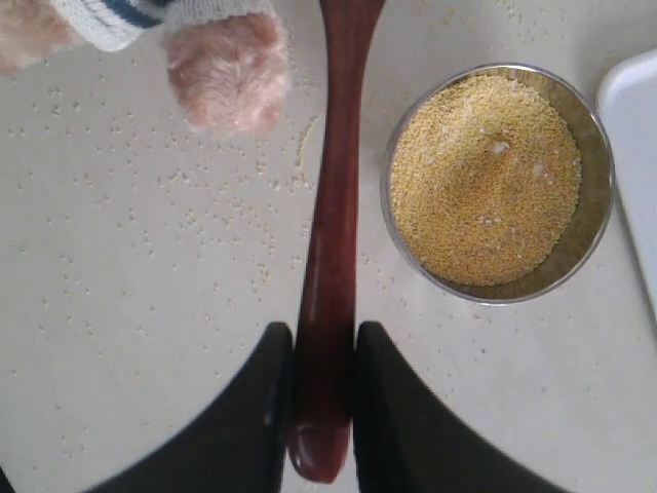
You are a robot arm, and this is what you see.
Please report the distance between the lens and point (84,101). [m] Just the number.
0.315
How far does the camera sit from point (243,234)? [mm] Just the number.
335
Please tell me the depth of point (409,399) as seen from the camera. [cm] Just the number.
8.4
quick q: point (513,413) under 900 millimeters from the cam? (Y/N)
Y
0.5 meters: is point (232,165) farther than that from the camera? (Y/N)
N
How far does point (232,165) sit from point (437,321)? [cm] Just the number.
18.0
